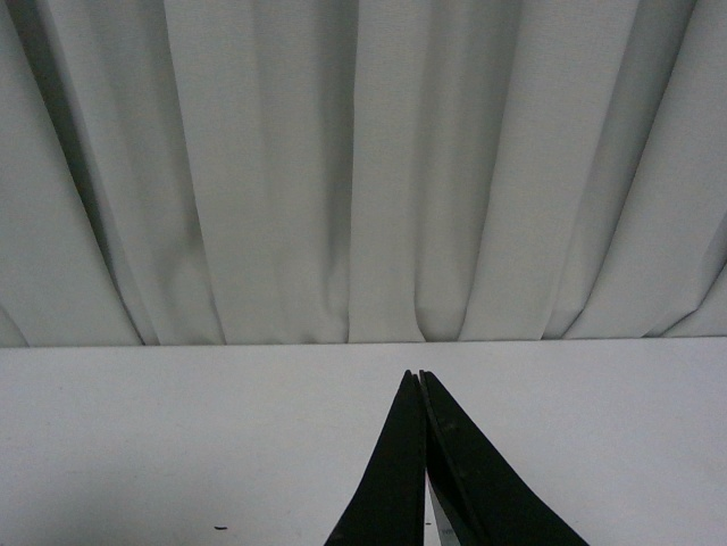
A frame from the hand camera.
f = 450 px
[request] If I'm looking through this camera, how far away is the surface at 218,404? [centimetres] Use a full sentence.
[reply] The depth of the surface at 218,404 is 45.0 centimetres.
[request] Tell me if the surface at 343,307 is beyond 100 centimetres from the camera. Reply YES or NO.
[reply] NO.
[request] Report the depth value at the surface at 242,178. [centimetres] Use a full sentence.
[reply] The range from the camera to the surface at 242,178 is 37.7 centimetres.
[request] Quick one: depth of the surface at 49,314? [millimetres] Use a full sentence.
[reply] The distance from the camera to the surface at 49,314 is 485 millimetres.
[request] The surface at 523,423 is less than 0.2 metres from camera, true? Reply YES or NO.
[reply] NO.
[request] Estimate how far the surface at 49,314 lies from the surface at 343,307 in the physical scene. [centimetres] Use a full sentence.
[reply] The distance from the surface at 343,307 to the surface at 49,314 is 31.8 centimetres.
